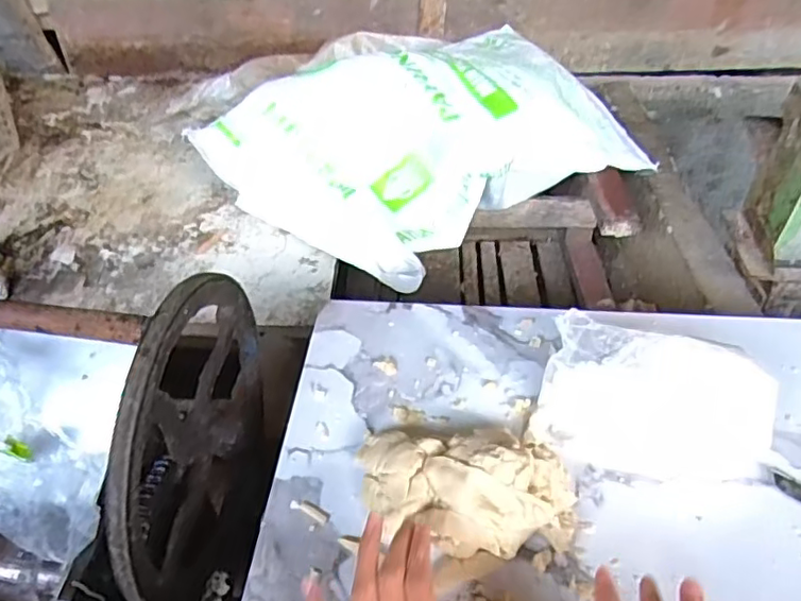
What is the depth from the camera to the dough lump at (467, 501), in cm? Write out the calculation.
Edges: (363, 496), (576, 496)
True size across the line of sight ≈ 15.1 cm
Size in pixels = 576 - 363 = 213 px
Focal length ≈ 630 px
Depth = focal length · true size / size in pixels = 630 · 15.1 / 213 = 44.7 cm
